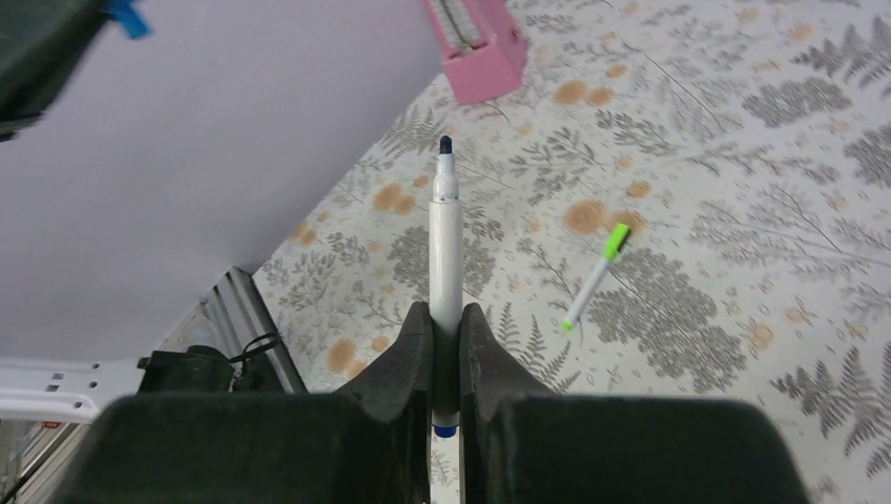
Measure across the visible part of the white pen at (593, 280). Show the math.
True size ≈ 10.6 cm
Endpoints: (565, 329), (626, 224)
Size in pixels = sqrt((626 - 565)^2 + (329 - 224)^2) = 121 px
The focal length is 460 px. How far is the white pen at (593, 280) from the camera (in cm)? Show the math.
Distance = focal length * true size / size in pixels = 460 * 10.6 / 121 = 40.3 cm
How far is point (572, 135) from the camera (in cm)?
49.9
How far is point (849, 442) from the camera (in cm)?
26.8
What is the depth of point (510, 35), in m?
0.584
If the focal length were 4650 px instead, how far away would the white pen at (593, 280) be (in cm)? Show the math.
Distance = focal length * true size / size in pixels = 4650 * 10.6 / 121 = 407.4 cm
